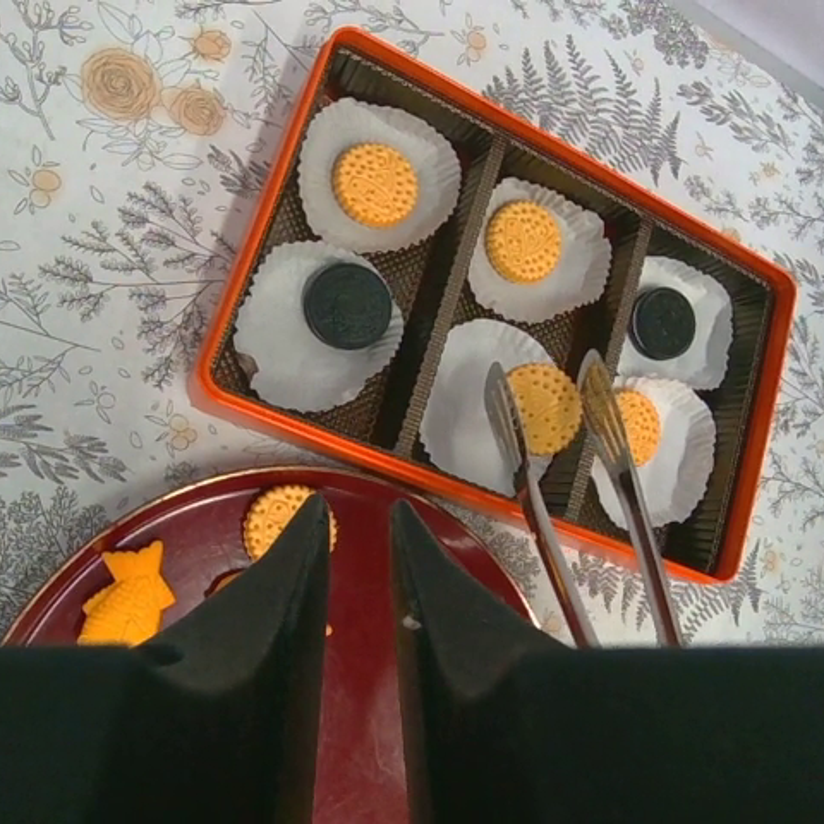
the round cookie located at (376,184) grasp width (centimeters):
4.8
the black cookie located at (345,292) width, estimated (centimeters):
4.6
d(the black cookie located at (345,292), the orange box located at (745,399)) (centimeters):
25.7
